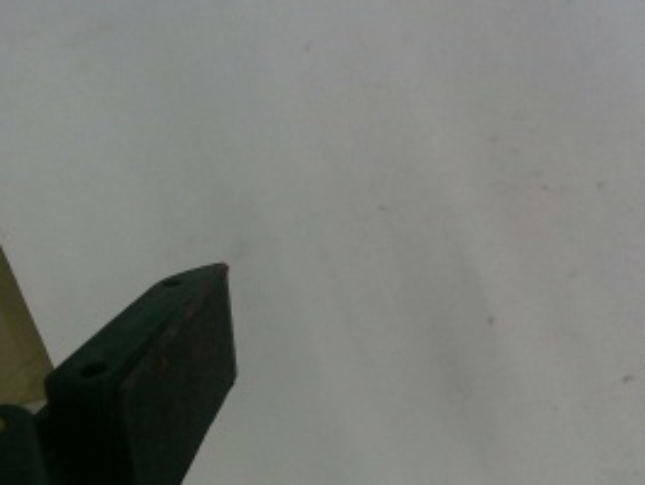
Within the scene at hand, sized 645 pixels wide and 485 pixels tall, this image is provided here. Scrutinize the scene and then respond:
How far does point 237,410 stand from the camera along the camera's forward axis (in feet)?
0.69

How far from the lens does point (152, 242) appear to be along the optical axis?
0.696ft

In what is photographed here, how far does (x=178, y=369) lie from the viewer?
0.263 ft

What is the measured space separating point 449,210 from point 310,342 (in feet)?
0.24

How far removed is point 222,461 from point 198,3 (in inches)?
6.85

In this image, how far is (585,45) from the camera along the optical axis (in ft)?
0.60

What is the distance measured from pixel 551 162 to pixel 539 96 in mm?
24

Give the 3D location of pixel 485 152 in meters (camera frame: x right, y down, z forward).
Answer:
(0.060, -0.033, 0.190)

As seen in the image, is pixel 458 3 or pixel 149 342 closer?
pixel 149 342

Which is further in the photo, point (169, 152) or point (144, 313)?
point (169, 152)

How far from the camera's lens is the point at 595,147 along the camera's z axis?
7.23 inches

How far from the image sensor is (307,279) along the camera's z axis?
7.99 inches

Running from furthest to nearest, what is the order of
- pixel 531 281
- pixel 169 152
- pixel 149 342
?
1. pixel 169 152
2. pixel 531 281
3. pixel 149 342

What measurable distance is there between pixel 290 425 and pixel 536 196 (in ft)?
0.42

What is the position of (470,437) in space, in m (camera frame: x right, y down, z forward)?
(0.057, 0.075, 0.195)

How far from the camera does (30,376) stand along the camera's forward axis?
35.0cm

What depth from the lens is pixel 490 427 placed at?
0.634 ft

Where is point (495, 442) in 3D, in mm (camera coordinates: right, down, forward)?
(66, 77, 193)

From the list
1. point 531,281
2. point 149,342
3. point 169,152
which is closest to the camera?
point 149,342

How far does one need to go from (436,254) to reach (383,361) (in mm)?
46

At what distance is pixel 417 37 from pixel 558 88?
0.06 metres

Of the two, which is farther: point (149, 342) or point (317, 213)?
point (317, 213)

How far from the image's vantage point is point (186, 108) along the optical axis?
0.21m
